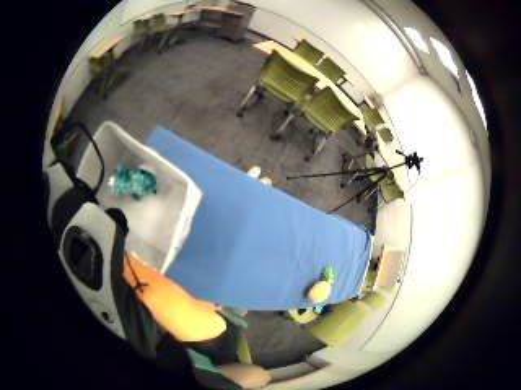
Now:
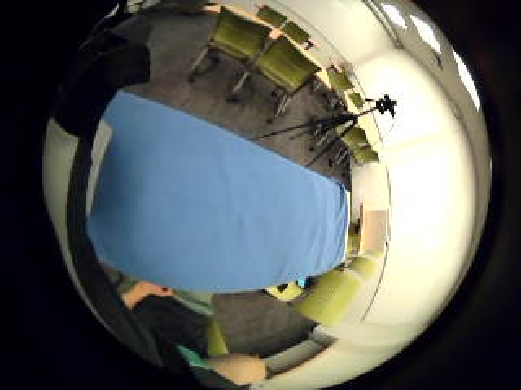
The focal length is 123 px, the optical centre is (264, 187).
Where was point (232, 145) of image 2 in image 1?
[299, 213]
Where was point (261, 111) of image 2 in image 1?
[300, 149]
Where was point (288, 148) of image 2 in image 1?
[322, 185]
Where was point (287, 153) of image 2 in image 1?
[321, 191]
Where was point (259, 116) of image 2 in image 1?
[298, 154]
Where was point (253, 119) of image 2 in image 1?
[293, 157]
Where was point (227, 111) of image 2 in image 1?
[271, 148]
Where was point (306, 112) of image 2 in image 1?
[339, 149]
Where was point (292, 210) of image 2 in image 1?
[329, 256]
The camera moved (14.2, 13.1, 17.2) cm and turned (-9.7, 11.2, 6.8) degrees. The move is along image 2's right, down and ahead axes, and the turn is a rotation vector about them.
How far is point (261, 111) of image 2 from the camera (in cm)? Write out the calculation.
Same point in image 1: (300, 149)
Lens distortion: too large to triangulate
Depth by eye ≈ 138.4 cm
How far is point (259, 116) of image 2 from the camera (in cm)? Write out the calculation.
Same point in image 1: (298, 154)
Lens distortion: too large to triangulate
Depth by eye ≈ 135.7 cm
